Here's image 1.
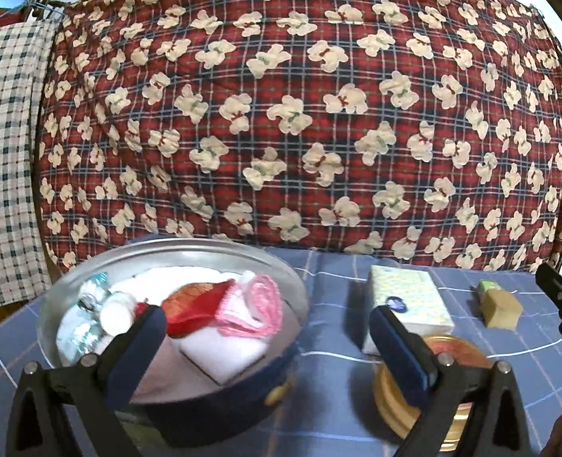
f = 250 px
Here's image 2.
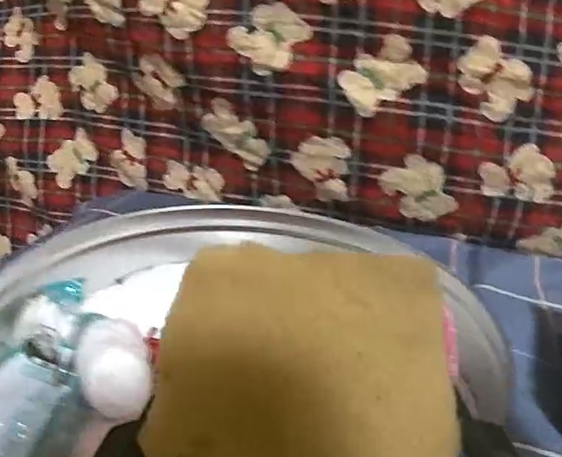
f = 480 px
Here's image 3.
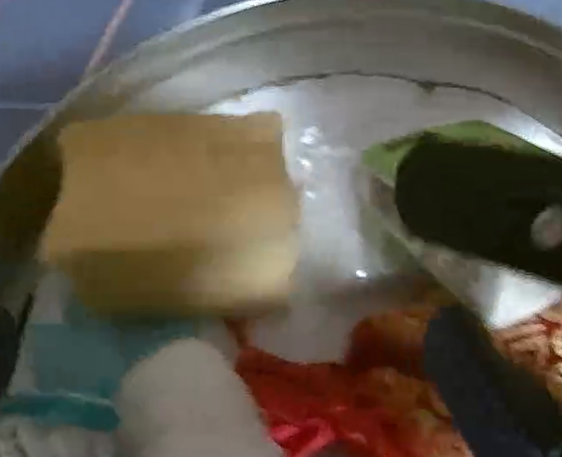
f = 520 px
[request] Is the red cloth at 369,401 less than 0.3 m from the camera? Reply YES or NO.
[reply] YES
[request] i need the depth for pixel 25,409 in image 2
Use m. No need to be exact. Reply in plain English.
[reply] The camera is 0.17 m from pixel 25,409 in image 2.
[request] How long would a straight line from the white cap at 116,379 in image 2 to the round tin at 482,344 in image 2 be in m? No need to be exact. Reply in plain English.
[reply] That's roughly 0.17 m.
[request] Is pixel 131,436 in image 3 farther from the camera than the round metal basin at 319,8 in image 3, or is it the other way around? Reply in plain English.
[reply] The round metal basin at 319,8 in image 3.
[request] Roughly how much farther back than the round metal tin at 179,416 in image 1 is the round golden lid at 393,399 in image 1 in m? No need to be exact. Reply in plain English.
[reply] The round golden lid at 393,399 in image 1 sits 0.03 m further back.
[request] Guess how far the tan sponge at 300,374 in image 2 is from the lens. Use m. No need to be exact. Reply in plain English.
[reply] Its depth is about 0.09 m.
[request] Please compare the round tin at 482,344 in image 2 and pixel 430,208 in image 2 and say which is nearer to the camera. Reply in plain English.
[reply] The round tin at 482,344 in image 2 is closer.
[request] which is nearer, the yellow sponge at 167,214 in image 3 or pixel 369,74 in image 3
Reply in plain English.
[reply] The yellow sponge at 167,214 in image 3 is closer to the camera.
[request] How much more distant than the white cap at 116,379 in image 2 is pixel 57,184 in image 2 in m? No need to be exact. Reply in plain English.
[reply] My estimate is 0.41 m.
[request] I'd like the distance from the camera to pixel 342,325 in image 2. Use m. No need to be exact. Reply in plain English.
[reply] It's roughly 0.10 m from the lens.
